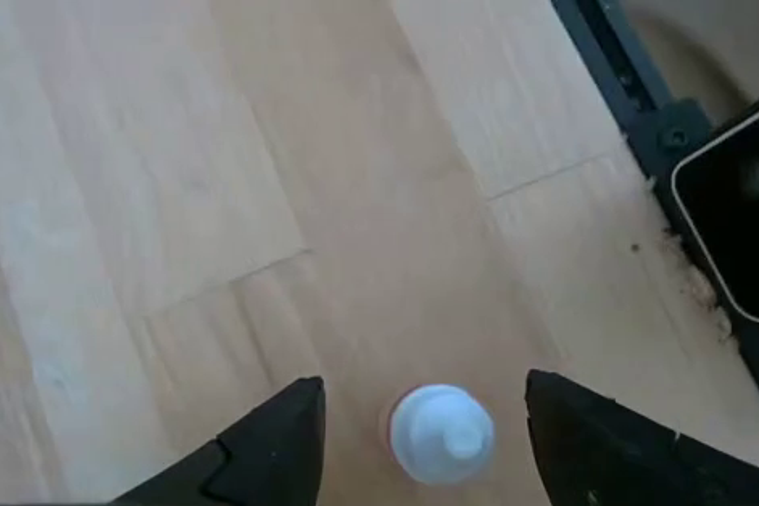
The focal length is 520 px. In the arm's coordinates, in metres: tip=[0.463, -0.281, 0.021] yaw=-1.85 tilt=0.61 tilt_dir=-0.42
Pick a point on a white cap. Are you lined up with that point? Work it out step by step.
White cap: pixel (440, 424)
Spot straight below the gripper: (413, 391)
Error right in the picture ≈ -0.003 m
Error up in the picture ≈ -0.008 m
Picture right, in the arm's axes = (cos(yaw), sin(yaw)) = (cos(-1.85), sin(-1.85)) = (-0.276, -0.961)
Picture up, in the arm's axes = (-sin(yaw), cos(yaw)) = (0.961, -0.276)
Move = error right × picture right + error up × picture up = -0.003 × (-0.276, -0.961) + (-0.008) × (0.961, -0.276) = (-0.007, 0.005) m
New position = tip + move = (0.463, -0.281) + (-0.007, 0.005) = (0.456, -0.276) m
Length of the move = √((-0.007)² + 0.005²) = 0.009 m
Lined up (within 0.02 m)? 0.009 < 0.02, so yes
